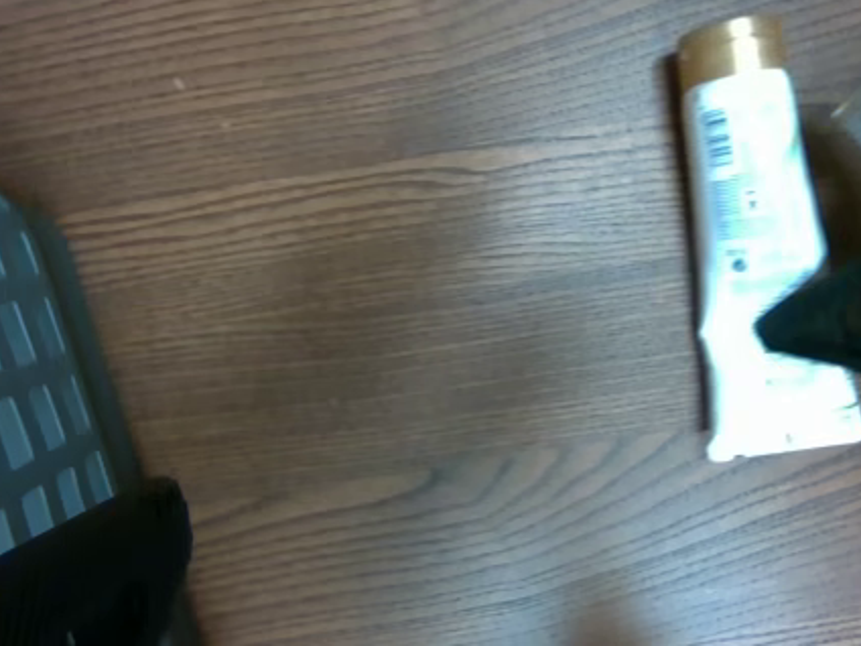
Give your best guess for how wide the gold cap is. Report lengths in cm.

Approximately 2.4 centimeters

What would the gold cap measure tip to tip? Report lengths in cm.

Approximately 4.7 centimeters

How far off is the gold cap from whoever took this picture? Report lengths in cm.

Approximately 29.5 centimeters

